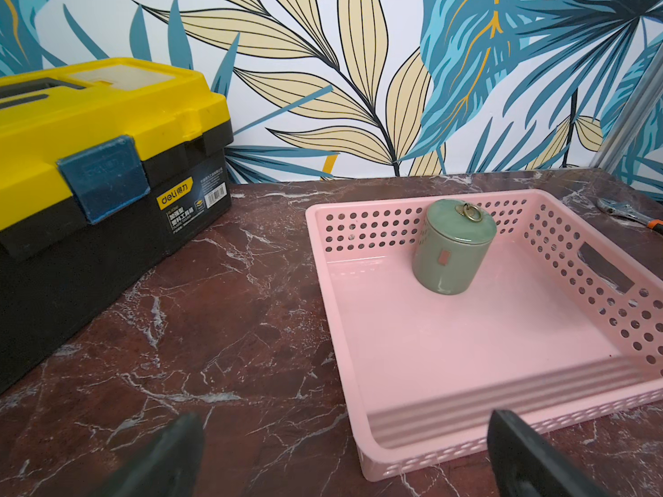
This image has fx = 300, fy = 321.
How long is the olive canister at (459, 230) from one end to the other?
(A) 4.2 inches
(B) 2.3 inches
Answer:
(A)
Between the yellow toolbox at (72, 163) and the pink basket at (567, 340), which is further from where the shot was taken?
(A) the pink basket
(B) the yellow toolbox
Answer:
(A)
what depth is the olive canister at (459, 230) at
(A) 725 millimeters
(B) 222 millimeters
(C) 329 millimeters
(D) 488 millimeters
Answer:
(C)
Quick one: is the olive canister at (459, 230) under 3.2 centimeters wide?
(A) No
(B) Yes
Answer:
(A)
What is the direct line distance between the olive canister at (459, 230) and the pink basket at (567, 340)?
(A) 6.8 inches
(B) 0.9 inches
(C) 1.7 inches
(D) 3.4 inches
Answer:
(A)
